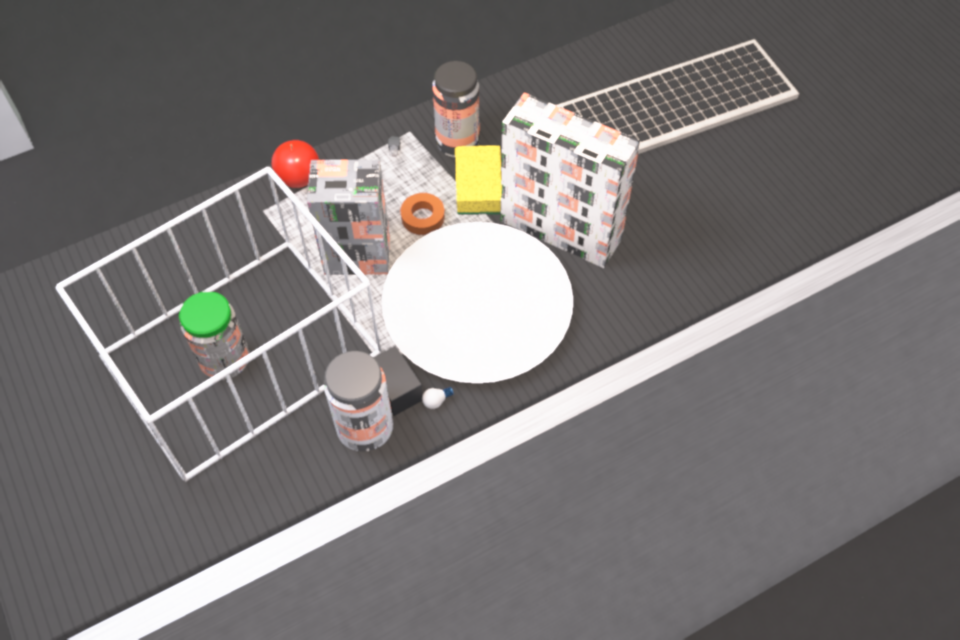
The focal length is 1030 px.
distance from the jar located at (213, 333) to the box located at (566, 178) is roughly 49 centimeters
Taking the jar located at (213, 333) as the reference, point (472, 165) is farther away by 24 centimeters.
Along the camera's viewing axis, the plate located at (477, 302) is 141 centimeters out.
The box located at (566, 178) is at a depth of 133 centimeters.
